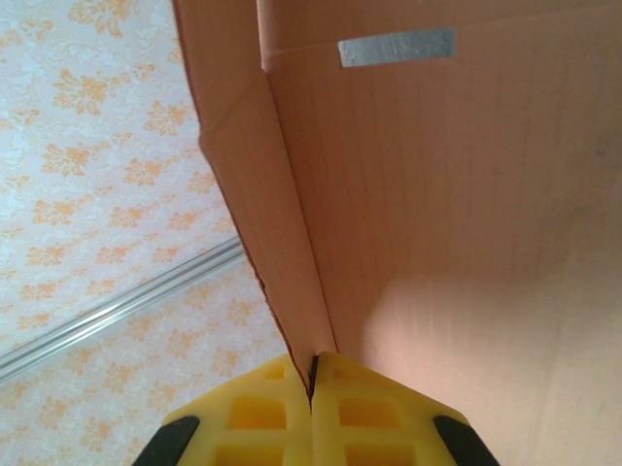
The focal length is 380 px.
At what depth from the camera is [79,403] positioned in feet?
2.217

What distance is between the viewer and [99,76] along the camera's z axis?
1.260 feet

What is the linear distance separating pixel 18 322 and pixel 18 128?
1.373ft

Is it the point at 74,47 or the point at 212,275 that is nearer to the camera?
the point at 74,47

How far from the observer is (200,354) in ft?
2.296

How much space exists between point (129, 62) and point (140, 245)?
0.338 metres

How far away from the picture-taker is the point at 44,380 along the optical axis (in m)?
0.698

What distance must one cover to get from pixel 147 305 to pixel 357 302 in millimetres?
731

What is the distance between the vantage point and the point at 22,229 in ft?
1.613

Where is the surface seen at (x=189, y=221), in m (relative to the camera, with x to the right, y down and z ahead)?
(-0.217, -0.014, 0.654)

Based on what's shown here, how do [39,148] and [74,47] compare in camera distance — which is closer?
[74,47]

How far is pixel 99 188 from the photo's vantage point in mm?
501

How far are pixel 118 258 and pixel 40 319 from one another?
0.625 ft

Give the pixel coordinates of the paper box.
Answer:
[437, 194]

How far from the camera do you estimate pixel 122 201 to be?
21.27 inches

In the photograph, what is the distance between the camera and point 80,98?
0.392 m

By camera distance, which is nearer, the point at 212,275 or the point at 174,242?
the point at 174,242

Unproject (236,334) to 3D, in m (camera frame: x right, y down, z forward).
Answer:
(-0.147, 0.197, 0.713)
